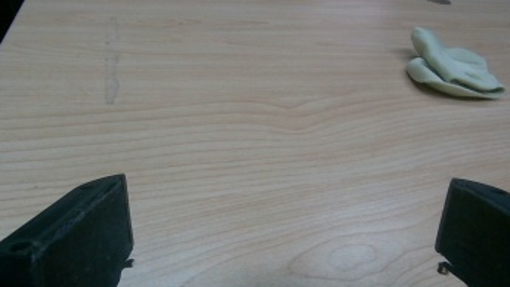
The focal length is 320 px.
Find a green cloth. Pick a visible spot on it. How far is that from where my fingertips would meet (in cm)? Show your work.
Where the fingertips would meet: at (281, 199), depth ≈ 11.4 cm
Green cloth: at (451, 70), depth ≈ 27.1 cm
Forward = object depth - fingertip depth = 27.1 - 11.4 = 15.7 cm
Right of the fingertips ≈ 15.8 cm
Down from the fingertips ≈ -9.9 cm
Total distance = √(forward² + right² + down²) = √(15.7² + 15.8² + (-9.9)²) = 24.4 cm
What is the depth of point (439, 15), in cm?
44.4
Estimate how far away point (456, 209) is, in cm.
8.3
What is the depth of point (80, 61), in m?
0.246
